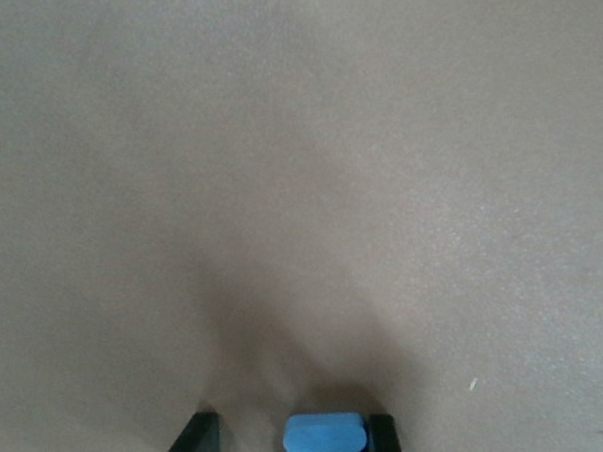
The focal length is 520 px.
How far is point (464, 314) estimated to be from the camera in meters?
0.14

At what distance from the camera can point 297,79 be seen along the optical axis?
0.14 m

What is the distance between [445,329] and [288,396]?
49mm

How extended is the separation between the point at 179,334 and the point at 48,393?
0.04 meters

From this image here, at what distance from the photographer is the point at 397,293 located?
143 millimetres

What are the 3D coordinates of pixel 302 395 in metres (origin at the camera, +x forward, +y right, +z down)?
(0.147, 0.000, 0.049)

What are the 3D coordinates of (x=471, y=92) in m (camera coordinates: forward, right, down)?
(0.137, 0.045, -0.035)

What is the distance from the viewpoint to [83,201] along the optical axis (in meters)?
0.14

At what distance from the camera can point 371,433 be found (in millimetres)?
141

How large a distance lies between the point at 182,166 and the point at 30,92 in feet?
0.14

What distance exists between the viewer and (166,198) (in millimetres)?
143

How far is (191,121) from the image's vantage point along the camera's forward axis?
0.14 meters

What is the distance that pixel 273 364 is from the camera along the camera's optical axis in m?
0.15

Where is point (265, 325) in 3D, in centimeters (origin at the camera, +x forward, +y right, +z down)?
(14.5, -1.0, 2.8)

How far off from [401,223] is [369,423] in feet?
0.19

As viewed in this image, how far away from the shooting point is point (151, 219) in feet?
0.47

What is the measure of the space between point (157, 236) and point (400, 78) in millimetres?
78

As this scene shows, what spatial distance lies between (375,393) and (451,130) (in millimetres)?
77
